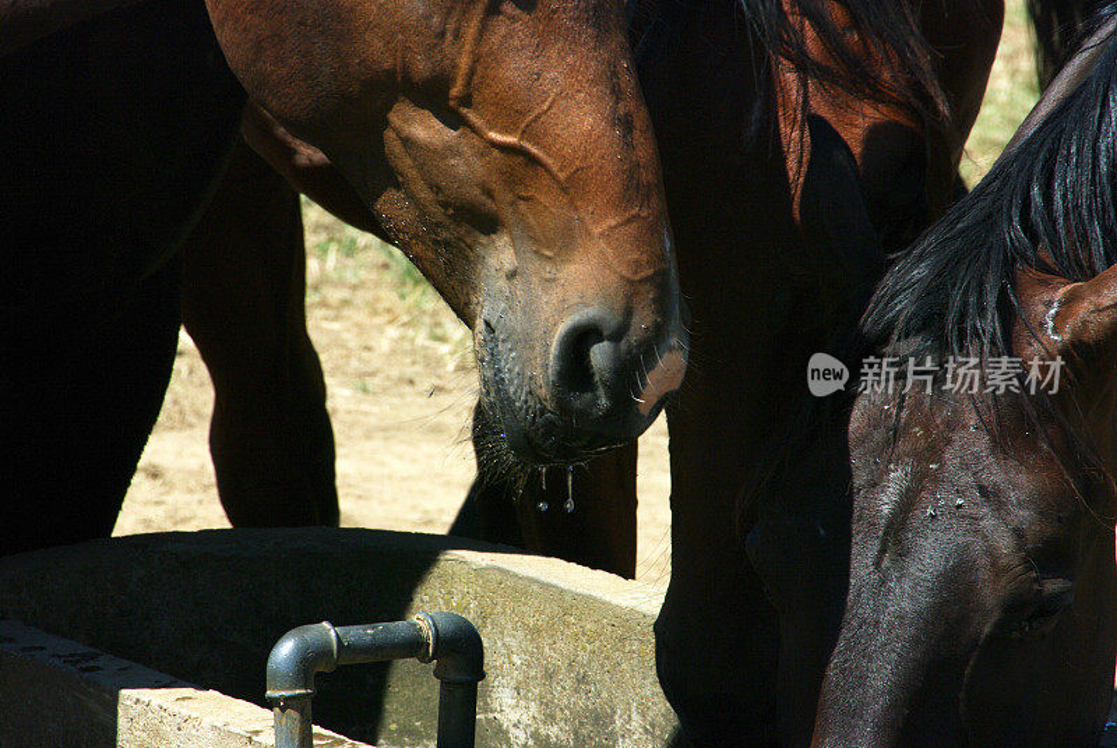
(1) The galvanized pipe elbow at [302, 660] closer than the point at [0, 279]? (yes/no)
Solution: Yes.
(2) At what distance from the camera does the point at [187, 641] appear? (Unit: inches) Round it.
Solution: 67 in.
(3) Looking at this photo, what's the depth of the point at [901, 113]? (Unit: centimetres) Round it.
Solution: 154 cm.
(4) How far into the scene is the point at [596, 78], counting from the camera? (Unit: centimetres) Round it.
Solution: 125 cm.
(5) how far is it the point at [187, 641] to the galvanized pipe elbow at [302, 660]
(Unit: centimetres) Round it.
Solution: 45 cm.
